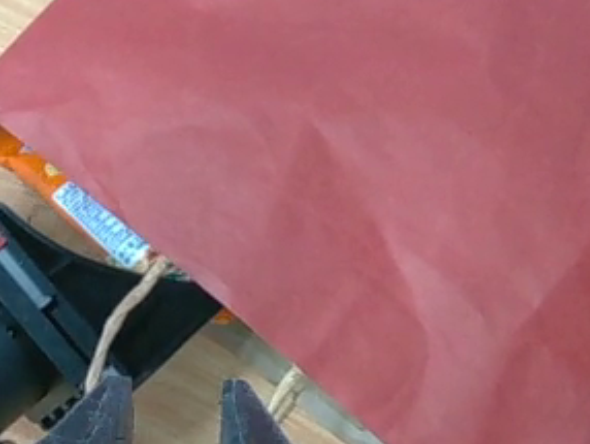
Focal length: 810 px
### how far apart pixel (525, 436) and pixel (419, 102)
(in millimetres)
145 millimetres

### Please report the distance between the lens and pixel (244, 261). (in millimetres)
326 millimetres

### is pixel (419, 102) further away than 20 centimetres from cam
yes

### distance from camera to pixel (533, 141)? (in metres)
0.349 metres

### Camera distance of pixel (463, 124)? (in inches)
13.7 inches

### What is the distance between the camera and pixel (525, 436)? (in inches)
13.0 inches

